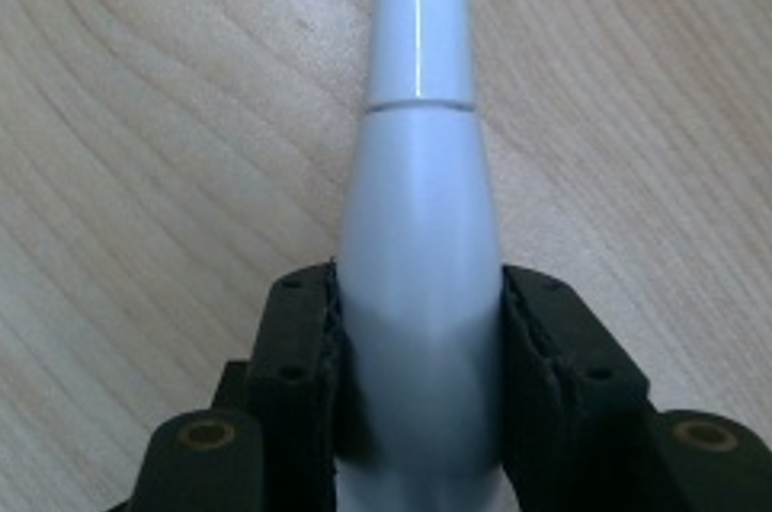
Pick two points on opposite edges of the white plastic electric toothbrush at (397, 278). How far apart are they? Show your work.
Real size ≈ 2.0 cm
Edge pixels: (341, 278), (501, 278)
Size in pixels = 501 − 341 = 160 px
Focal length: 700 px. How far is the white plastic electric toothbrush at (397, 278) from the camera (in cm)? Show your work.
Distance from the camera = focal length × real size ÷ size in pixels = 700 × 2.0 ÷ 160 = 8.8 cm
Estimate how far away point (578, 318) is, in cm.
8.3
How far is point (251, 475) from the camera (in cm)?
6.4
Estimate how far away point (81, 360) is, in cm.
11.4
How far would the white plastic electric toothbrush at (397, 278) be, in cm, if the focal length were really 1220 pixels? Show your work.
Distance from the camera = focal length × real size ÷ size in pixels = 1220 × 2.0 ÷ 160 = 15.2 cm
